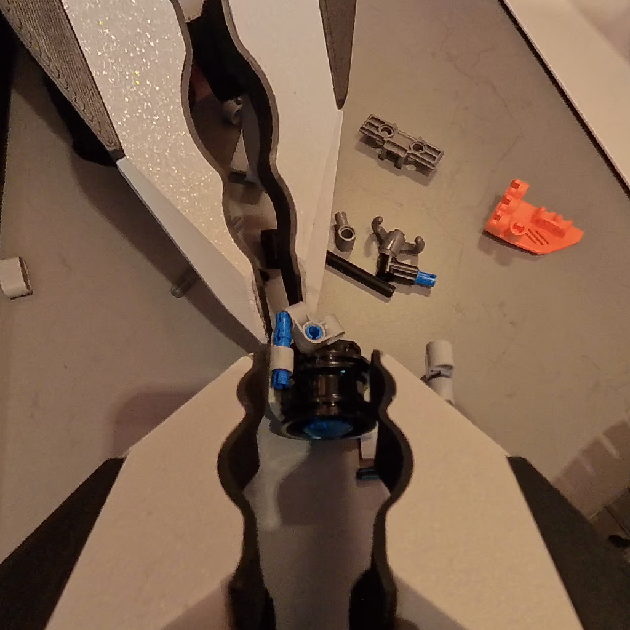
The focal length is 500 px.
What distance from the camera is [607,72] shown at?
0.279 metres

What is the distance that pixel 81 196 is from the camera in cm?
21.7

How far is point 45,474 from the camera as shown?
6.28 inches

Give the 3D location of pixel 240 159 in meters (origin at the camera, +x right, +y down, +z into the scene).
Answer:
(-0.033, -0.063, 0.232)

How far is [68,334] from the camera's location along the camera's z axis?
186 millimetres

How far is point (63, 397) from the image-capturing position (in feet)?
0.570

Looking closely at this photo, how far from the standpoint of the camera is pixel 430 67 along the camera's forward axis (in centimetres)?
27.4

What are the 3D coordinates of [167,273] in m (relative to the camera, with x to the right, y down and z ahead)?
(-0.059, -0.013, 0.203)

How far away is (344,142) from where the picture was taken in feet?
0.806

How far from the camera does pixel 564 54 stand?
283mm

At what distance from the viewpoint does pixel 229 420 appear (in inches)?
3.94
